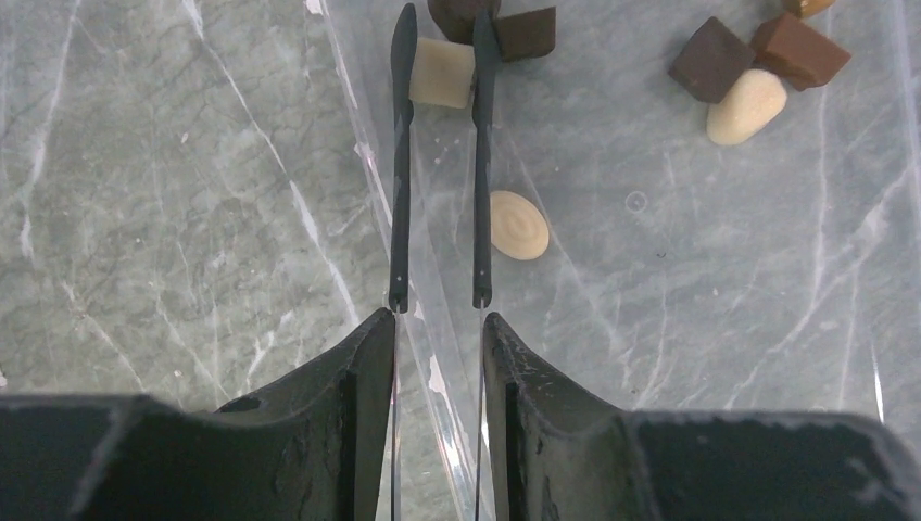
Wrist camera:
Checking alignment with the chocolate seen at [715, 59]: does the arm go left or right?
With the gripper as reference, the chocolate seen at [715, 59] sits to the right.
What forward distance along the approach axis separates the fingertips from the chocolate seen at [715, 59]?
The forward offset of the chocolate seen at [715, 59] from the gripper's fingertips along the tool axis is 119 millimetres.
